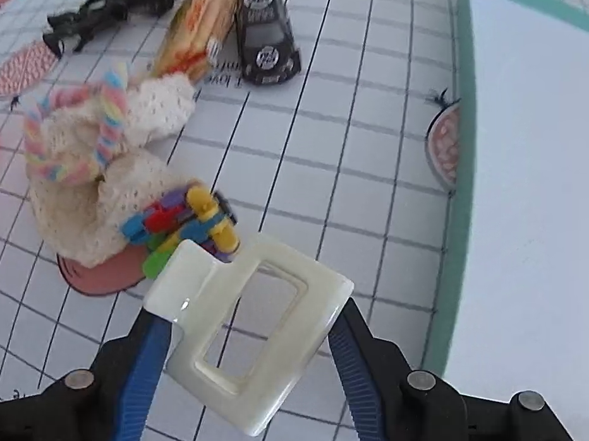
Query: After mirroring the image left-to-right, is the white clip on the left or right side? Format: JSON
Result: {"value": "right"}
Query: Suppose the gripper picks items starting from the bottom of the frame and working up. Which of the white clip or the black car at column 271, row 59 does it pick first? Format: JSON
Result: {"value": "the white clip"}
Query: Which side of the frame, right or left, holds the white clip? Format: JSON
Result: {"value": "left"}
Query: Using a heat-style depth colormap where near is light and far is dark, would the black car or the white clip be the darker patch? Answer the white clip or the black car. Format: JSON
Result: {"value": "the black car"}
